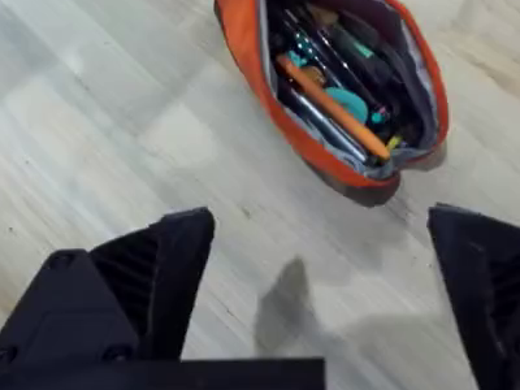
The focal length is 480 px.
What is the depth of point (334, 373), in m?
0.346
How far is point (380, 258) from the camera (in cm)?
36.0
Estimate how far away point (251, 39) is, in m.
0.309
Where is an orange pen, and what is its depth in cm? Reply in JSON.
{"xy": [332, 103], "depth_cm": 33.7}
